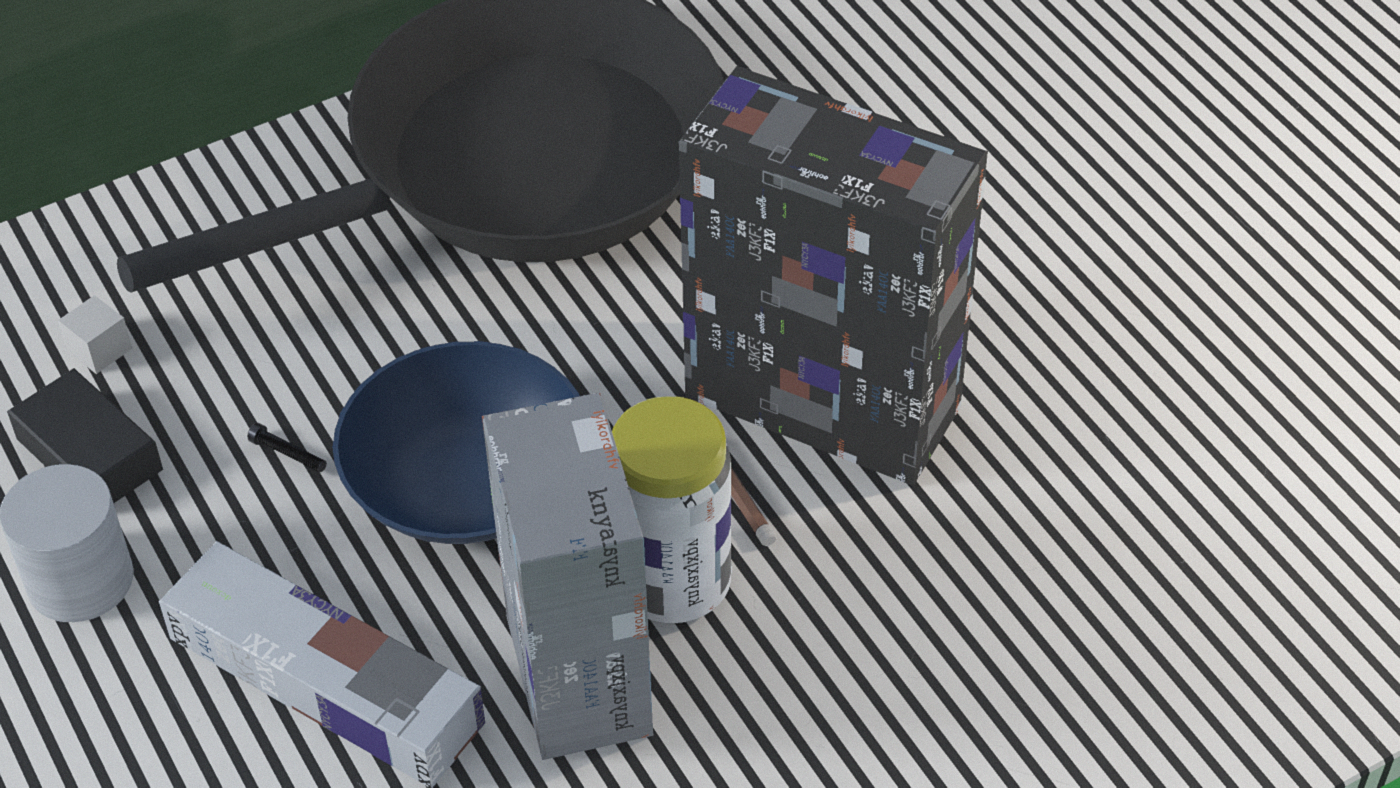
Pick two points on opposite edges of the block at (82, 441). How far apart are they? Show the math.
Physical size ≈ 4.7 cm
Opposite edges: (62, 464), (115, 406)
Size in the image = √((115 − 62)² + (464 − 406)²) = 79 px
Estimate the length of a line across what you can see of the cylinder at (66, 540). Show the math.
Physical size ≈ 8.7 cm
Opposite edges: (42, 468), (92, 618)
Size in the image = √((92 − 42)² + (618 − 468)²) = 158 px
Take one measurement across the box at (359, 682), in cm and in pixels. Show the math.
Physical size ≈ 18.3 cm
Opposite edges: (180, 579), (467, 744)
Size in the image = √((467 − 180)² + (744 − 579)²) = 331 px
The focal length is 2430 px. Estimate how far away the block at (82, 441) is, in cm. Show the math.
Distance from the camera = focal length × physical size ÷ size in the image = 2430 × 4.7 ÷ 79 = 144.6 cm
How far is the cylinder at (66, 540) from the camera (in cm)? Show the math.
Distance from the camera = focal length × physical size ÷ size in the image = 2430 × 8.7 ÷ 158 = 133.8 cm
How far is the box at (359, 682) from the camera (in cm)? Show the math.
Distance from the camera = focal length × physical size ÷ size in the image = 2430 × 18.3 ÷ 331 = 134.3 cm
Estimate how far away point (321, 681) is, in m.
1.264
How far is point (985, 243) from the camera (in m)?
1.516
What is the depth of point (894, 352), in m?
1.314
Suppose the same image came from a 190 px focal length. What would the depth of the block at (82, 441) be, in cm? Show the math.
Distance from the camera = focal length × physical size ÷ size in the image = 190 × 4.7 ÷ 79 = 11.3 cm
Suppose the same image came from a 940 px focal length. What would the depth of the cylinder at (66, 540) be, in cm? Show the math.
Distance from the camera = focal length × physical size ÷ size in the image = 940 × 8.7 ÷ 158 = 51.8 cm
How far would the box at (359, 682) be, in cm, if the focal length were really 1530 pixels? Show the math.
Distance from the camera = focal length × physical size ÷ size in the image = 1530 × 18.3 ÷ 331 = 84.6 cm
